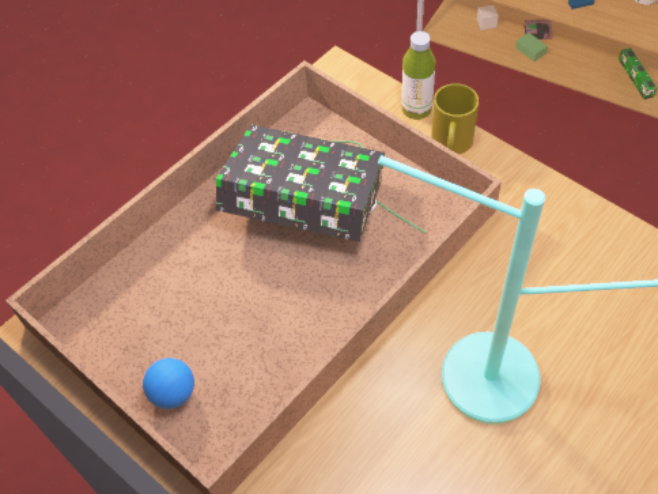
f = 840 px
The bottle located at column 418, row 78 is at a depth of 1.3 meters.
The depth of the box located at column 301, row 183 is 1.2 meters.
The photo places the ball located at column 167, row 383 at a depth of 1.1 meters.
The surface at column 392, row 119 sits 1.3 meters from the camera.
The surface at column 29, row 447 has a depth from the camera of 2.1 meters.
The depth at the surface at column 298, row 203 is 1.2 meters.
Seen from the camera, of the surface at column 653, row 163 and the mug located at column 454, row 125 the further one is the surface at column 653, row 163.
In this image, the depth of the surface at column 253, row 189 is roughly 1.2 meters.
